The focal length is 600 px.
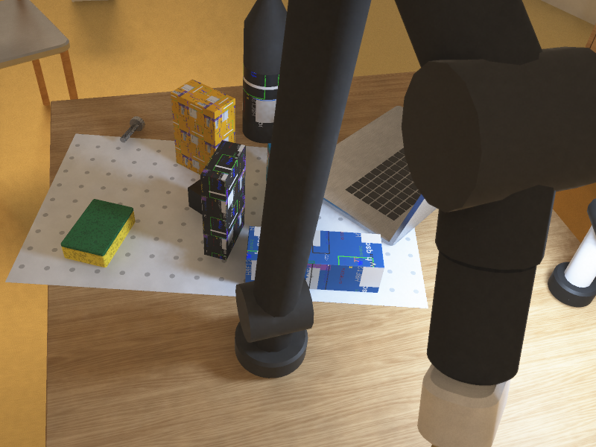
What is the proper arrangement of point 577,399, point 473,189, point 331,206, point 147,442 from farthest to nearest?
1. point 331,206
2. point 577,399
3. point 147,442
4. point 473,189

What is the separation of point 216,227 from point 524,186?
67.1 cm

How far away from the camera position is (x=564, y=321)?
93.9cm

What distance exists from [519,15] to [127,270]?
2.522ft

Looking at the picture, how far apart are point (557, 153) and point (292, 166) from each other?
281 millimetres

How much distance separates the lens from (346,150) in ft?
3.899

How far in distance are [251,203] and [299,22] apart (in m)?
0.661

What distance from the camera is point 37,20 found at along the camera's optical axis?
2.126 m

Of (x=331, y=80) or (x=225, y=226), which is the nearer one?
(x=331, y=80)

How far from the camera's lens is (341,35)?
43.0 cm

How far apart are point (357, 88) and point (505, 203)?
1116 mm

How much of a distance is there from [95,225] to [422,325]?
53.8 centimetres

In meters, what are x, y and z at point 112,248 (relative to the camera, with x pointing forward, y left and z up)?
(0.951, 0.293, -0.040)

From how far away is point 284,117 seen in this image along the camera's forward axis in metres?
0.504

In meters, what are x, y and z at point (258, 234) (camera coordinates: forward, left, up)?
(0.937, 0.061, -0.017)

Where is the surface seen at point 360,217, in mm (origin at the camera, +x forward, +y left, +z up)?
(1055, -109, 11)

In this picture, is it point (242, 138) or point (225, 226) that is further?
point (242, 138)

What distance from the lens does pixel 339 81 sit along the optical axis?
1.534 feet

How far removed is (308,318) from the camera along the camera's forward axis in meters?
0.773

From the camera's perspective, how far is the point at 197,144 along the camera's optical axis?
1.072m

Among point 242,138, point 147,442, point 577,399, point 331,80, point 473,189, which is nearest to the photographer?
point 473,189

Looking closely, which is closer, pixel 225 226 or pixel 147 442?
pixel 147 442

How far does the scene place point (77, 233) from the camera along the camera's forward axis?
94.7 cm
